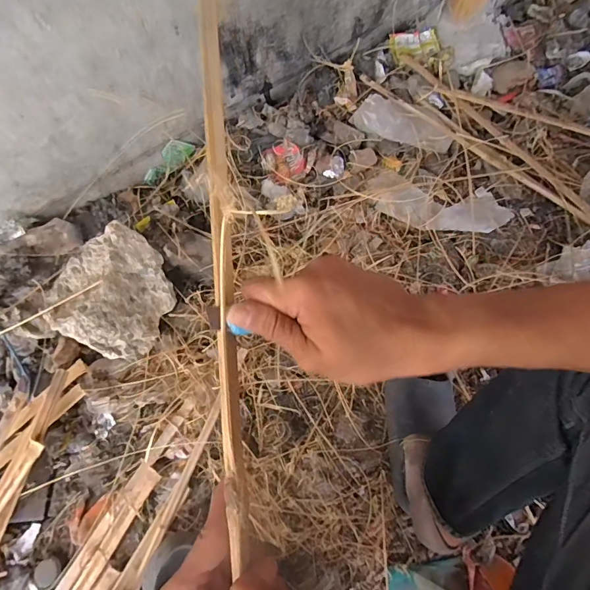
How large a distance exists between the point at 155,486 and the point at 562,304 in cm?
66.1

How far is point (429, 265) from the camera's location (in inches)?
32.64

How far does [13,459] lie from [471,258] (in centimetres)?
89.8

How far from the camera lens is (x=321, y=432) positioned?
0.723 m

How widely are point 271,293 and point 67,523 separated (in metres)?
0.672

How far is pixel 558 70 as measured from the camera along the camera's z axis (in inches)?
39.18

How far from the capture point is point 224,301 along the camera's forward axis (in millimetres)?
289

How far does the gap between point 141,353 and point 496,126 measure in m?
0.906

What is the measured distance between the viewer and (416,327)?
0.275 m

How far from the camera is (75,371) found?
745 mm

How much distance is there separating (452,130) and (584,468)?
29.60 inches

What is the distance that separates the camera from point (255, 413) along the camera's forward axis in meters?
0.749

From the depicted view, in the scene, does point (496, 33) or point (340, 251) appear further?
point (496, 33)

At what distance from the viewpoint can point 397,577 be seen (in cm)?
66.3

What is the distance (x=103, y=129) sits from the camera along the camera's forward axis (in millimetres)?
762

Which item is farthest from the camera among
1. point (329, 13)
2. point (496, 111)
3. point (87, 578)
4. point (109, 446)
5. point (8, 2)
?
point (496, 111)

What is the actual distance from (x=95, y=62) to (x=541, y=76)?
983 millimetres

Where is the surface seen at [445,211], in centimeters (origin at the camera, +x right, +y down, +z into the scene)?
(30.8, -17.1, 85.2)

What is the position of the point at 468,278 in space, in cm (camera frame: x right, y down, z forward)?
(34.2, -3.2, 81.9)

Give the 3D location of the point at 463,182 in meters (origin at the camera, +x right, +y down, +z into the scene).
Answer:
(0.366, -0.244, 0.902)

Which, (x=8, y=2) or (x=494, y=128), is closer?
(x=8, y=2)

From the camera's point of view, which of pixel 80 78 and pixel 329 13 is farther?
pixel 329 13

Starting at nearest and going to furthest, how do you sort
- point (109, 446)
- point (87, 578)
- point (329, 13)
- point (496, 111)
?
point (87, 578) → point (109, 446) → point (329, 13) → point (496, 111)
